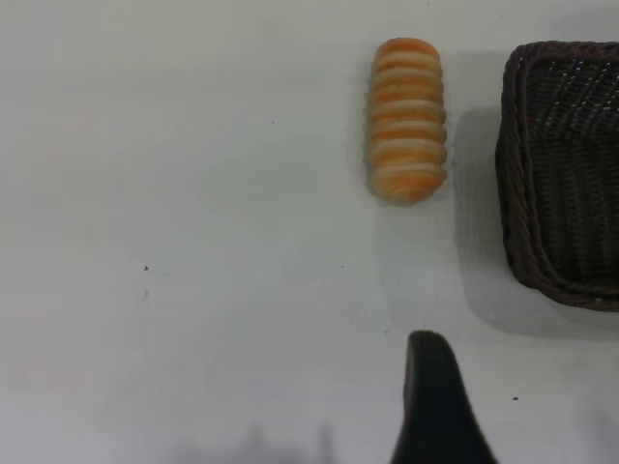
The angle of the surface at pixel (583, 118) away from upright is 13 degrees.
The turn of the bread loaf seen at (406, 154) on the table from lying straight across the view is 88 degrees.
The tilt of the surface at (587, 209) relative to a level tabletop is 3 degrees.
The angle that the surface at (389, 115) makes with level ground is 27 degrees.
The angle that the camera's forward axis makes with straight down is 20 degrees.
